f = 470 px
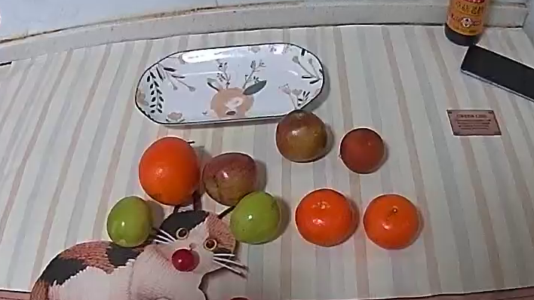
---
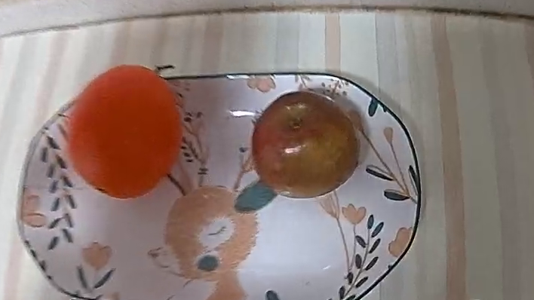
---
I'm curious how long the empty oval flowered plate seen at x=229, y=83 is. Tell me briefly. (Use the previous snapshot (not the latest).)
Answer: Best guess, 0.286 m.
